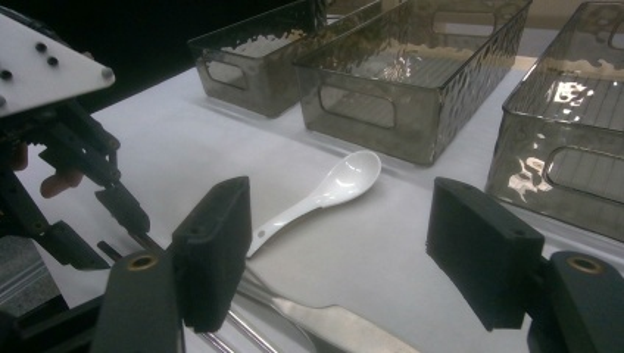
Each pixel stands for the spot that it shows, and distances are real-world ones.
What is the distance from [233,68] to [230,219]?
0.345m

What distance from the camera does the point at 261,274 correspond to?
226 mm

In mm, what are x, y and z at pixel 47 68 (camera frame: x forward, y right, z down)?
(162, -135, -55)

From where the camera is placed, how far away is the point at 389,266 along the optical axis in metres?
0.216

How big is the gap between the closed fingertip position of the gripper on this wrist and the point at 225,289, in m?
0.051

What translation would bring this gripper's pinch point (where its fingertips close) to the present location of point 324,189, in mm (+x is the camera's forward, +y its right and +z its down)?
(169, 3, 4)

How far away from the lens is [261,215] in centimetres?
27.1

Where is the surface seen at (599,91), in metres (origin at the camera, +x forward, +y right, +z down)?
(0.342, 0.310, -0.091)

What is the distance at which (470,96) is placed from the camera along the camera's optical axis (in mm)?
304

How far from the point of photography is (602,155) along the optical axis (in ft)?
0.593

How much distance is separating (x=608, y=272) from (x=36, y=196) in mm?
448

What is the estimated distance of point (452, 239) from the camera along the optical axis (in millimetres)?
89

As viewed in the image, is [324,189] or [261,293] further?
[324,189]

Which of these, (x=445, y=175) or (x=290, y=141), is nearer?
(x=445, y=175)

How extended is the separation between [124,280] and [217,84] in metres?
0.409

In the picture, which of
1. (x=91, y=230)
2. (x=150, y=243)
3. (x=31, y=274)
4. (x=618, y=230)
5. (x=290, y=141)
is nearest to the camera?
(x=618, y=230)

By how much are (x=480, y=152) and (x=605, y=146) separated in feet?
0.380

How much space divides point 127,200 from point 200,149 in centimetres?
14.8

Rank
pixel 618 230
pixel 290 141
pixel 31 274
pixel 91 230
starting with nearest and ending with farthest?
pixel 618 230, pixel 91 230, pixel 290 141, pixel 31 274

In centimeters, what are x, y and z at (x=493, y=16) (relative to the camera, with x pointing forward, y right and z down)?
(40.6, 23.3, -20.4)

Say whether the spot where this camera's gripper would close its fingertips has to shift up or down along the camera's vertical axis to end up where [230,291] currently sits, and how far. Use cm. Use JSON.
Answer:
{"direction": "down", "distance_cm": 2.2}

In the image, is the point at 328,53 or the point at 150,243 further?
the point at 328,53

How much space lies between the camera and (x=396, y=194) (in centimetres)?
26.7

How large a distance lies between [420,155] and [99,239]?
289 millimetres

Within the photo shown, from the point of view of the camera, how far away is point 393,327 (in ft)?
0.609

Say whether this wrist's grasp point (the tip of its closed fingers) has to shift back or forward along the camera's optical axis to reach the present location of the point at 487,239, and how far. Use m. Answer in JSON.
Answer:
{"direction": "back", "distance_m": 0.038}

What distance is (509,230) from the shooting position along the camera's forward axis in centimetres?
7.1
